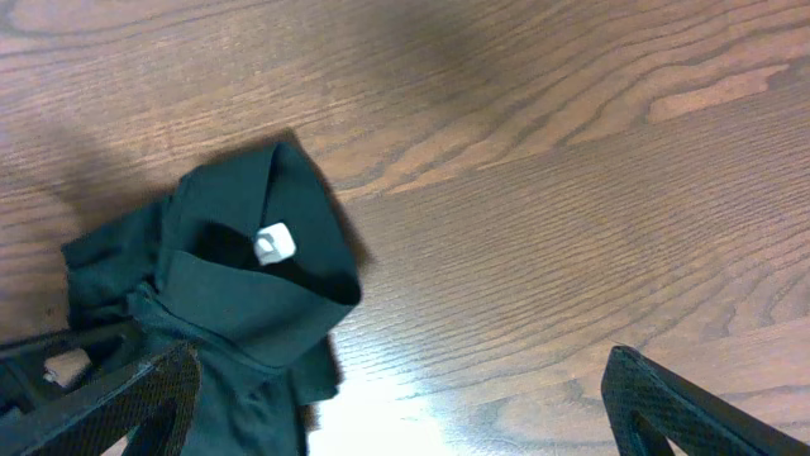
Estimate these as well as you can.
What side-to-side motion aligns the claw with the cloth at column 165, row 270? Measure in inches. Roughly is fine. Tell me briefly.
7 in to the left or so.
What's the distance to the cloth at column 165, row 270 from the camera position? Measure in inches. Roughly is fine. Answer in a sentence.
I'd estimate 12 in.
